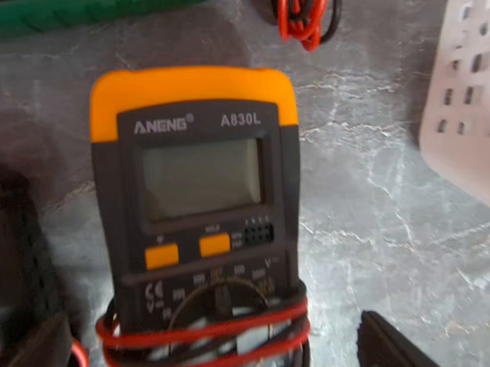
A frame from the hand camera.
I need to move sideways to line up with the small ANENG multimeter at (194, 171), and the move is 0.6 centimetres to the left.
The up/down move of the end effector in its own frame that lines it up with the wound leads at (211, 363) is 0.4 centimetres down.
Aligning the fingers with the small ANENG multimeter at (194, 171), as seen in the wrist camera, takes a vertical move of 4.2 centimetres up.
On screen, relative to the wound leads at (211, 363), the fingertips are higher.
